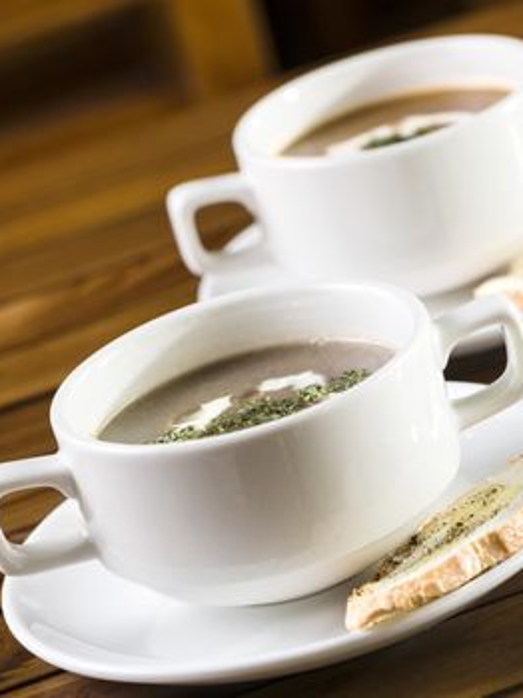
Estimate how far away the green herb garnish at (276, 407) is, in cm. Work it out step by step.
Edge pixels: (156, 438), (366, 369)
Actual size ≈ 5.8 cm
Size in the image = √((366 - 156)² + (438 - 369)²) = 221 px
Focal length ≈ 2610 px
Distance = focal length × actual size / size in the image = 2610 × 5.8 / 221 = 68.5 cm
